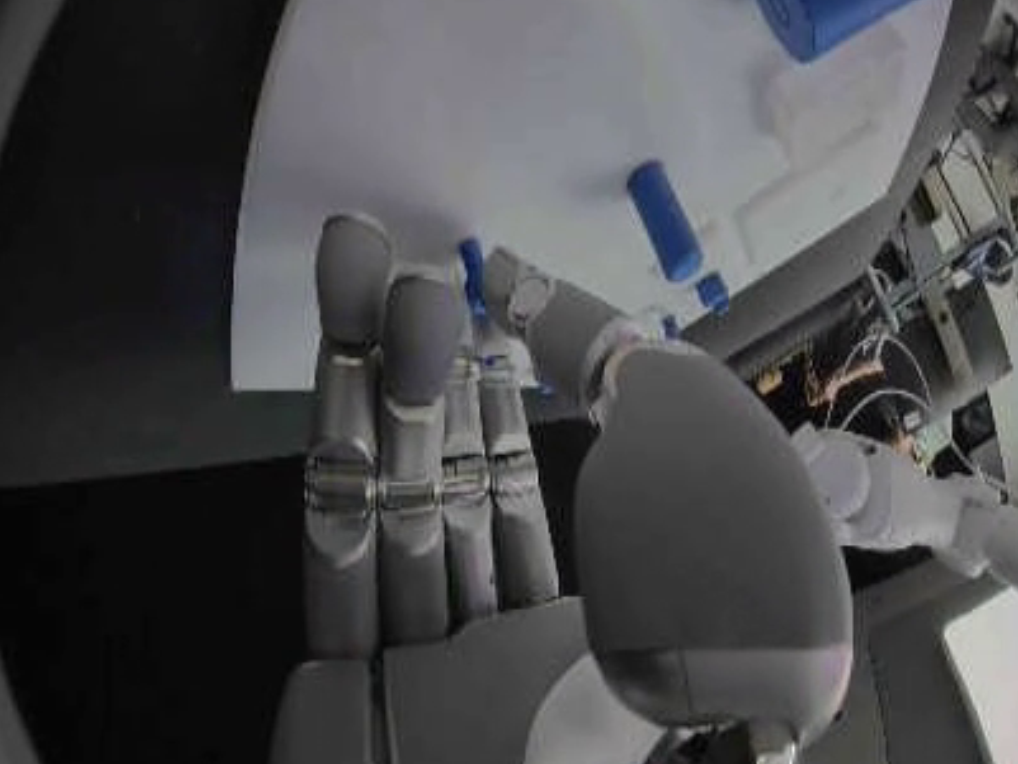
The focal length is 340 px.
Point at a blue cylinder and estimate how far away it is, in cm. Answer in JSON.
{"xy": [661, 214], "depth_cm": 11.4}
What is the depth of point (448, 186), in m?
0.110
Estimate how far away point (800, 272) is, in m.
0.366
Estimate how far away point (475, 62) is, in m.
0.075
